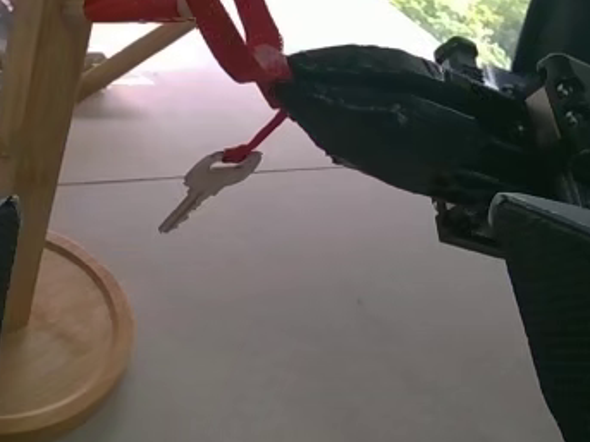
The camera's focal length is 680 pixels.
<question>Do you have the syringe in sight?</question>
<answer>Nope.</answer>
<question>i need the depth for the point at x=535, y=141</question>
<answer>201 millimeters.</answer>
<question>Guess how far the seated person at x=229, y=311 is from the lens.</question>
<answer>I don't see a seated person.</answer>
